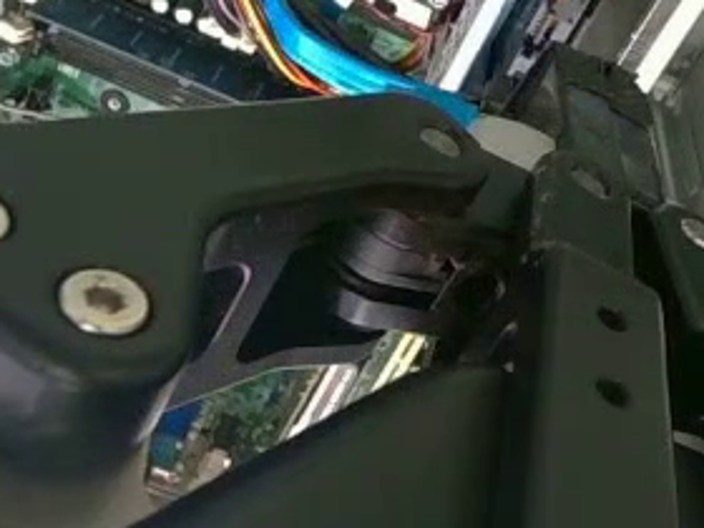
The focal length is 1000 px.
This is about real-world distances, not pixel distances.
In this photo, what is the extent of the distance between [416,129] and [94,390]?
0.058m

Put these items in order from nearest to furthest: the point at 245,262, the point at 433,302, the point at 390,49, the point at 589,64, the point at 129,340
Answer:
1. the point at 129,340
2. the point at 245,262
3. the point at 433,302
4. the point at 589,64
5. the point at 390,49

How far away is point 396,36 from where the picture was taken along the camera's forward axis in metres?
0.351

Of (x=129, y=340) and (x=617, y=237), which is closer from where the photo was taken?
(x=129, y=340)

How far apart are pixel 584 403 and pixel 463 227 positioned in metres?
0.041

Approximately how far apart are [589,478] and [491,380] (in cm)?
1.8

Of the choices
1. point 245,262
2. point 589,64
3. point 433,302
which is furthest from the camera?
point 589,64

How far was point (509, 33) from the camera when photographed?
0.761 feet

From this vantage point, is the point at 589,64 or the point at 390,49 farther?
the point at 390,49

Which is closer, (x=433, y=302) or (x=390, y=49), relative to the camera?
(x=433, y=302)

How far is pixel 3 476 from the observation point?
75 millimetres

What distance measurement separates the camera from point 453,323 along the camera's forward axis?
0.119 m

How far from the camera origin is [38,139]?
0.285 ft

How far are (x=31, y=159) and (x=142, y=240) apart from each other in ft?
0.038

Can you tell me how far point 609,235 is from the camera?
0.382 feet

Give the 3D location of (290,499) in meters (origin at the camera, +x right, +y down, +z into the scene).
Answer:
(-0.004, 0.016, 0.071)

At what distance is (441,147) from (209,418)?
39.9cm

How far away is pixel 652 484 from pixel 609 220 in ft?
0.170

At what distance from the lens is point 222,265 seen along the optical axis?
95 mm

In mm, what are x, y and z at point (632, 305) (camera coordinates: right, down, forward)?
(27, 4, 95)

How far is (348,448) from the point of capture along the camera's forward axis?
7.6cm

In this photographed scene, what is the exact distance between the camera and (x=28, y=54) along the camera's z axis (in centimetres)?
39.4

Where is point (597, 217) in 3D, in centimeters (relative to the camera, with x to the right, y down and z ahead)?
(3.0, -0.6, 11.8)
